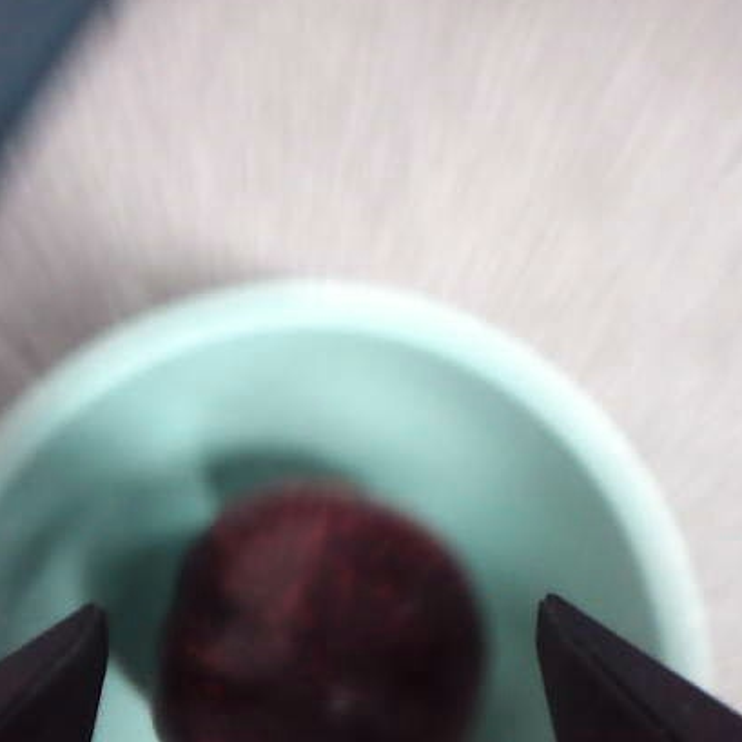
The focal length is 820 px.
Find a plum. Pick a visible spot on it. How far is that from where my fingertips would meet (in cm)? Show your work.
Where the fingertips would meet: pixel (332, 623), depth ≈ 12.3 cm
Plum: pixel (322, 659), depth ≈ 12.2 cm
Ahead = object depth − fingertip depth = 12.2 − 12.3 = -0.1 cm
Right of the fingertips ≈ -0.2 cm
Down from the fingertips ≈ 0.5 cm
Total distance = √(ahead² + right² + down²) = √((-0.1)² + (-0.2)² + 0.5²) = 0.5 cm
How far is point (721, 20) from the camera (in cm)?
21.6
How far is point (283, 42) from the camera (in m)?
0.199
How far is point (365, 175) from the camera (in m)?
0.197
